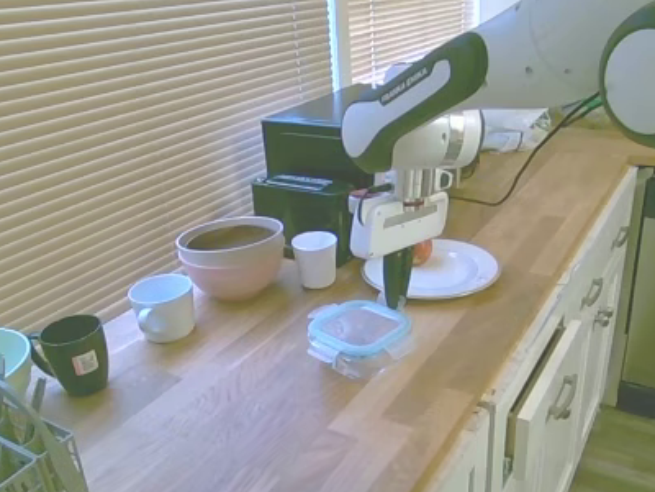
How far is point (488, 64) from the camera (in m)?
0.60
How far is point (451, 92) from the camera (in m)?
0.63
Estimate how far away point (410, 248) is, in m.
0.96
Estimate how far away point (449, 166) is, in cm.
81.0
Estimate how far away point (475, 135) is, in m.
0.79
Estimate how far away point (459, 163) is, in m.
0.81
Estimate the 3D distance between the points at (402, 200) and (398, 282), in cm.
12.8
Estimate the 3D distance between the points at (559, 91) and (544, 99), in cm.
2.0
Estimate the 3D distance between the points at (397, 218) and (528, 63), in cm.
35.8
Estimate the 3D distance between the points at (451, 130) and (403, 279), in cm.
26.6
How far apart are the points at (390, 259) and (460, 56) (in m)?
0.39
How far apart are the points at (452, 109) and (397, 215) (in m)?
0.27
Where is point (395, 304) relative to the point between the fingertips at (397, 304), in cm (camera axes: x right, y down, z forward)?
-0.3, 0.0, -0.9
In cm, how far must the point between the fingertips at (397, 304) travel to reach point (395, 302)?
1.2
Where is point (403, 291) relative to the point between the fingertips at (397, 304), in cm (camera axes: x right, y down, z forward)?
0.9, -2.0, -1.5
